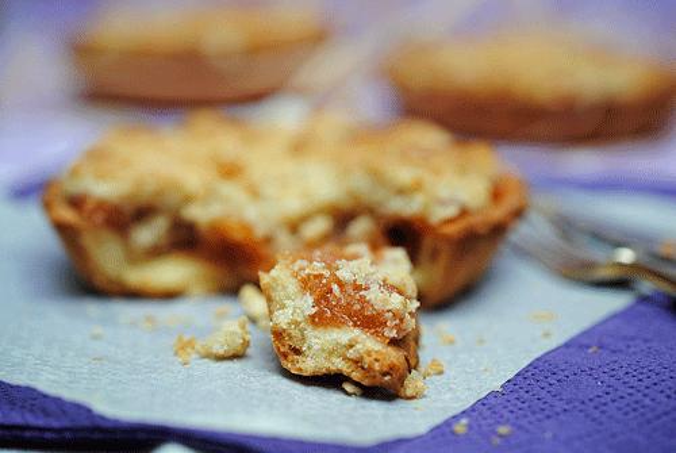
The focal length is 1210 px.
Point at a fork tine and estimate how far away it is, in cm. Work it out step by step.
Location: (549, 245)
Edge pixels: (517, 229), (588, 265)
Size in pixels = sqrt((588 - 517)^2 + (265 - 229)^2) = 80 px
Physical size ≈ 1.9 cm
Distance = focal length * physical size / size in pixels = 1210 * 1.9 / 80 = 28.7 cm
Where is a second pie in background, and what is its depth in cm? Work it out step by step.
Location: (195, 53)
Edge pixels: (76, 64), (322, 39)
Size in pixels = sqrt((322 - 76)^2 + (64 - 39)^2) = 247 px
Physical size ≈ 8.5 cm
Distance = focal length * physical size / size in pixels = 1210 * 8.5 / 247 = 41.6 cm
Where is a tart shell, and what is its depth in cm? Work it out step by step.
Location: (429, 252)
Edge pixels: (72, 256), (502, 240)
Size in pixels = sqrt((502 - 72)^2 + (256 - 240)^2) = 430 px
Physical size ≈ 9.4 cm
Distance = focal length * physical size / size in pixels = 1210 * 9.4 / 430 = 26.5 cm
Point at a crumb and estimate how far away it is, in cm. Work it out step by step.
Location: (226, 341)
Edge pixels: (199, 354), (248, 329)
Size in pixels = sqrt((248 - 199)^2 + (354 - 329)^2) = 55 px
Physical size ≈ 1.0 cm
Distance = focal length * physical size / size in pixels = 1210 * 1.0 / 55 = 22.0 cm
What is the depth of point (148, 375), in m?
0.222
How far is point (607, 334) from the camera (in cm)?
23.9
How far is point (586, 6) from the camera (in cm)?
53.8
